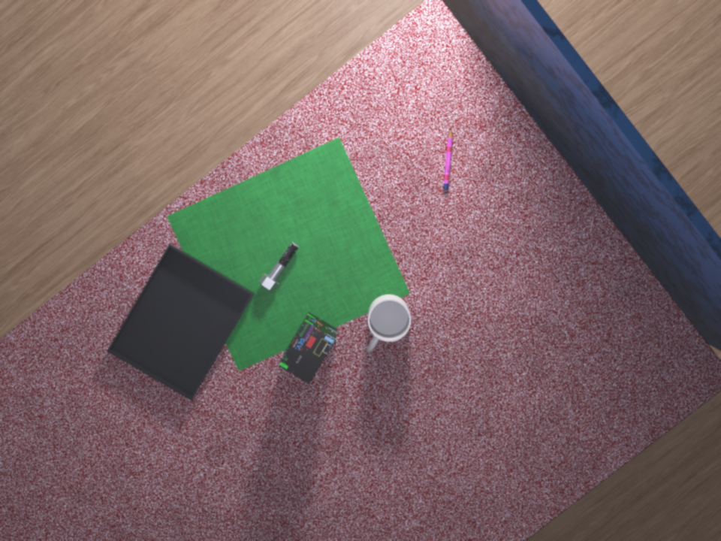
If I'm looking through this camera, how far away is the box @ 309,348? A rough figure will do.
9 ft.
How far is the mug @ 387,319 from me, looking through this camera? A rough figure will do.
9 ft.
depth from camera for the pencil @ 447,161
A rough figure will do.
9 ft.
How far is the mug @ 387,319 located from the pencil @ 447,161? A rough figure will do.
1 ft.
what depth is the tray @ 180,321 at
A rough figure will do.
9 ft.
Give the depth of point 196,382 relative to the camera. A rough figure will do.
9 ft.
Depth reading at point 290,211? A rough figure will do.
9 ft.
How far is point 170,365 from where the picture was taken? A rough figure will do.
9 ft.
